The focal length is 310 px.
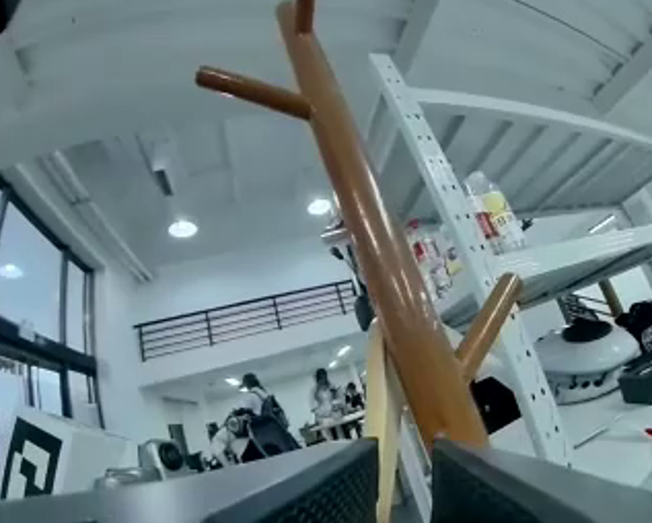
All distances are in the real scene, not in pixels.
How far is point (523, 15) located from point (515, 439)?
2.113 m

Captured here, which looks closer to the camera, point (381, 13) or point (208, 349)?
point (381, 13)

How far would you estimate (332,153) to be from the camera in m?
0.184

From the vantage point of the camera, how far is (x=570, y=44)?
1437mm

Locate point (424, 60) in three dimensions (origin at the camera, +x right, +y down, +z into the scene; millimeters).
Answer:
(464, -1053, 1418)

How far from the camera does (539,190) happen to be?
3.621 feet

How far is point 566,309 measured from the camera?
9.707ft

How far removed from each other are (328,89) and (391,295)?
0.167m

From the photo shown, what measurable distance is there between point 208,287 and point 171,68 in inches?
185.66

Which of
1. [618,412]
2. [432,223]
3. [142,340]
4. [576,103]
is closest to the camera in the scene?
[618,412]

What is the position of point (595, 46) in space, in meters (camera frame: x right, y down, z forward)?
(1.761, -1.575, 1.424)

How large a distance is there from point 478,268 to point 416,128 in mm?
296

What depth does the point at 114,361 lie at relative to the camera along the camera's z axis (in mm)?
4455

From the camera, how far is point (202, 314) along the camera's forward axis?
540.2 centimetres

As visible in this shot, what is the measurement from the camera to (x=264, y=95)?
0.731 ft

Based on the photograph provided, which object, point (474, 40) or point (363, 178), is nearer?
point (363, 178)

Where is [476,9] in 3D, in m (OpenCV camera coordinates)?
(0.710, -1.358, 1.276)

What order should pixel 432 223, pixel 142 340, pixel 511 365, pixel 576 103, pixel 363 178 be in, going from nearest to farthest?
pixel 363 178 < pixel 511 365 < pixel 432 223 < pixel 576 103 < pixel 142 340

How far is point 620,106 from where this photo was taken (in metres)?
1.764

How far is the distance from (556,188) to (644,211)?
940mm

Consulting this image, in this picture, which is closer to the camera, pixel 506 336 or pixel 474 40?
pixel 506 336

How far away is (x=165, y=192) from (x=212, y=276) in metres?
1.901

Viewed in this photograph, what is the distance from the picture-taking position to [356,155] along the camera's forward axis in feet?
0.573
